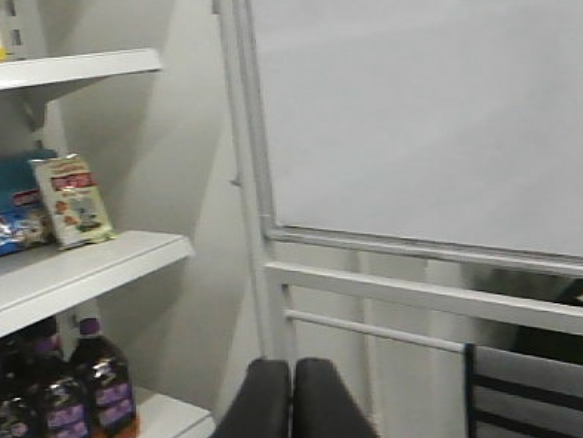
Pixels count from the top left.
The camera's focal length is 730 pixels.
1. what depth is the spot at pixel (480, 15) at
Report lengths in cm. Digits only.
63
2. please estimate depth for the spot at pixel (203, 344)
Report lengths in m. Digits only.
1.50
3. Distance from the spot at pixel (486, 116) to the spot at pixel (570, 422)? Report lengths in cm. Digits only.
29
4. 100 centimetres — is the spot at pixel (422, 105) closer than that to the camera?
yep
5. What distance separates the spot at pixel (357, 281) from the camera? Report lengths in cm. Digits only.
77
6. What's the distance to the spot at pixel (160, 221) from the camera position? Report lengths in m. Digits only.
1.48
